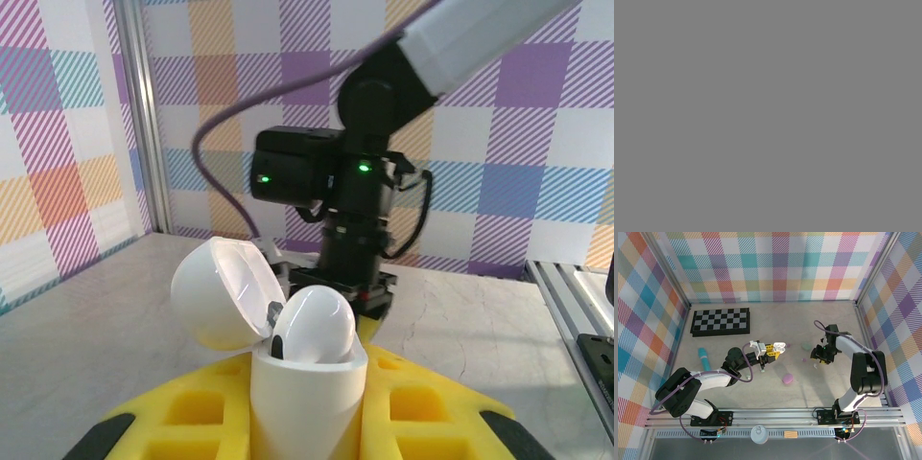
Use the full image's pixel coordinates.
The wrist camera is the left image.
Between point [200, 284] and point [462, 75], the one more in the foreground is point [200, 284].
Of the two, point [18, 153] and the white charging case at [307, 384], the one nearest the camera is the white charging case at [307, 384].
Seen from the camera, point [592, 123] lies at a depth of 0.549 meters.
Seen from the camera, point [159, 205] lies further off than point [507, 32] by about 0.574 meters.
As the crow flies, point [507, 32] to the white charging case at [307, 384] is 0.281 meters.
